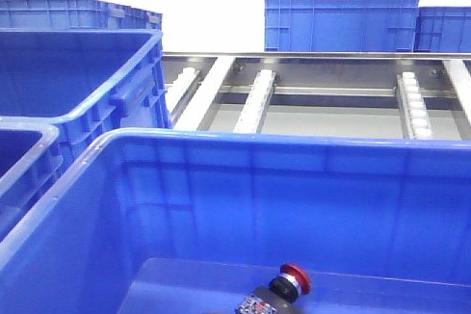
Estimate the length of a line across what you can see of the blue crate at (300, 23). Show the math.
Actual size ≈ 42.0 cm
Edge pixels: (265, 24), (415, 24)
Size in pixels = 415 - 265 = 150 px
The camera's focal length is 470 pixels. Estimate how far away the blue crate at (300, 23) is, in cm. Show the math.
Distance from the camera = focal length × actual size / size in pixels = 470 × 42.0 / 150 = 131.6 cm
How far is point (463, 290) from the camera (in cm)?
48.5
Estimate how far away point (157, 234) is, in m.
0.523
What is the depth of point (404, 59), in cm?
103.6
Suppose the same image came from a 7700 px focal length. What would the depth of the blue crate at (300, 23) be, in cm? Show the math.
Distance from the camera = focal length × actual size / size in pixels = 7700 × 42.0 / 150 = 2156.0 cm
